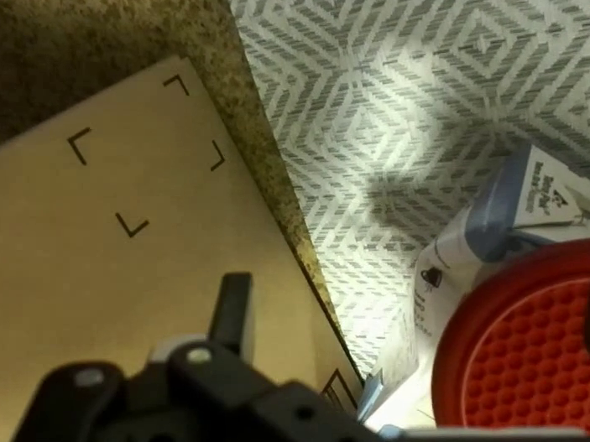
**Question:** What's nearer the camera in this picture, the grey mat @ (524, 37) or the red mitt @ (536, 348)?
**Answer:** the red mitt

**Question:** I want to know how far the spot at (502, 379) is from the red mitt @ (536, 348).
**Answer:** 0.7 in

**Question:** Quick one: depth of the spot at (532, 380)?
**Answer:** 8.5 in

